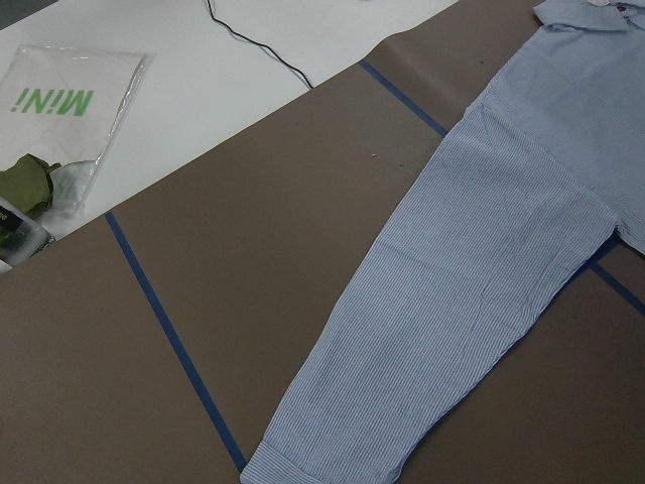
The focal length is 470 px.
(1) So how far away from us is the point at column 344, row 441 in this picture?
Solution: 43.3 cm
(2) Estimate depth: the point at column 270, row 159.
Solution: 60.1 cm
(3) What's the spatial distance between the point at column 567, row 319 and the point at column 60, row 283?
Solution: 55.9 cm
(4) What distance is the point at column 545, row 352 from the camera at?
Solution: 45.1 cm
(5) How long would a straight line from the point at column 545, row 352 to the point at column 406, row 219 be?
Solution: 19.7 cm
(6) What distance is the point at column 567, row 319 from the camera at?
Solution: 46.3 cm
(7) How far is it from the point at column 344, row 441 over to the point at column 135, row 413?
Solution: 21.2 cm
